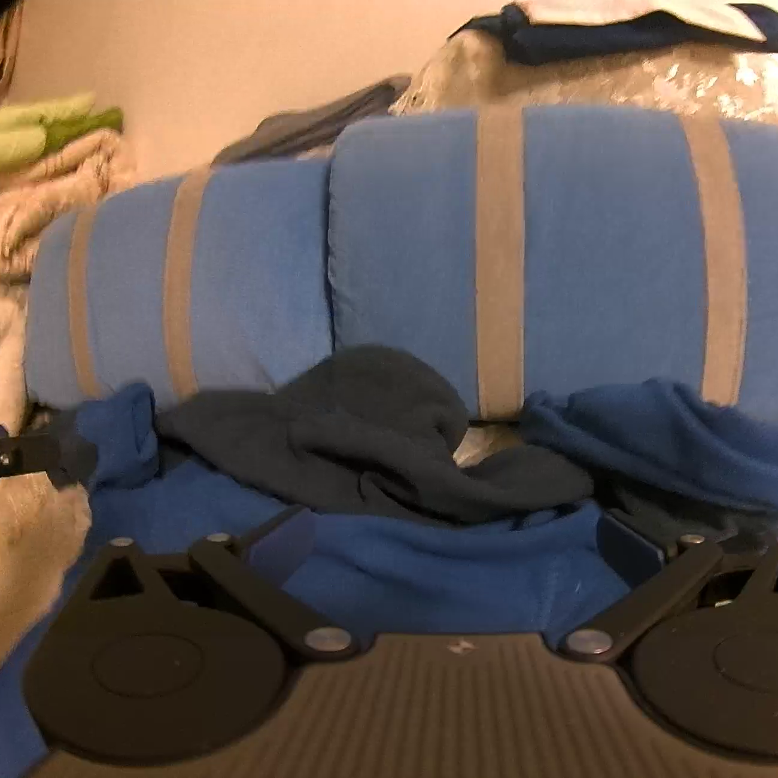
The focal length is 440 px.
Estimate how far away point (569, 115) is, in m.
0.348
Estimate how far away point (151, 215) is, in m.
0.422
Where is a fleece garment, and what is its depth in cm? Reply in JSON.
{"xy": [365, 433], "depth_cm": 33.5}
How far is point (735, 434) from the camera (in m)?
0.220
